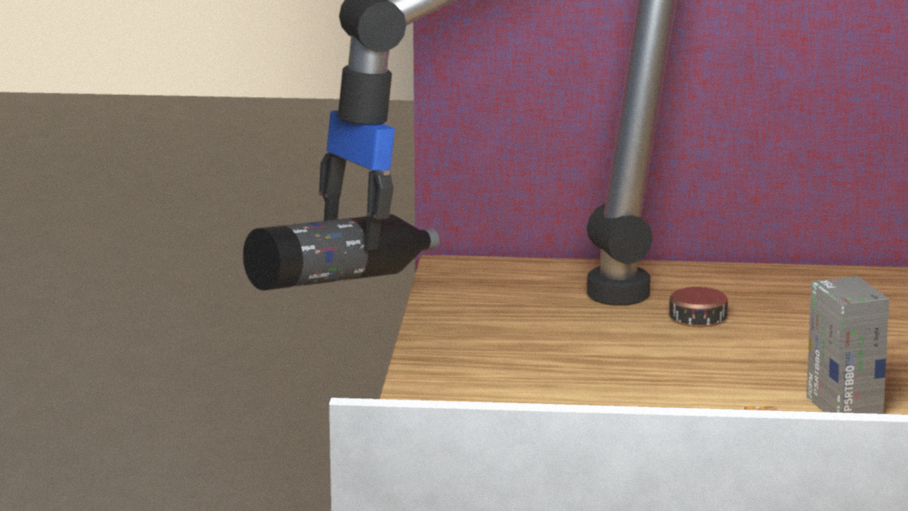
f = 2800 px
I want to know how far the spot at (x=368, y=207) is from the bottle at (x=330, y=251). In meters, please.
~0.08 m
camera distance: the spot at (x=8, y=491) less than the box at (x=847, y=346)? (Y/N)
N
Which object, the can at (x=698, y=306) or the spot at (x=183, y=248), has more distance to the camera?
the spot at (x=183, y=248)
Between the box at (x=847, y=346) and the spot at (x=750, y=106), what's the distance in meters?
~0.67 m
